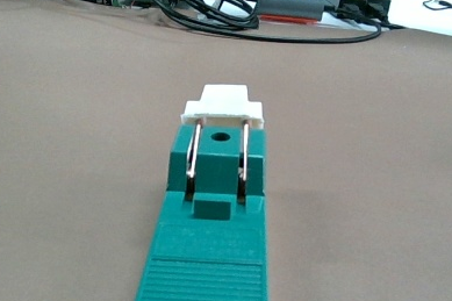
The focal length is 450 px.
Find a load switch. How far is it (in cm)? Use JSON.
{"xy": [208, 262], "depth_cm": 15.8}
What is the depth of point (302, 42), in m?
0.523
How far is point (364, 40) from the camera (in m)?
0.551
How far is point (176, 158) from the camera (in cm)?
18.9
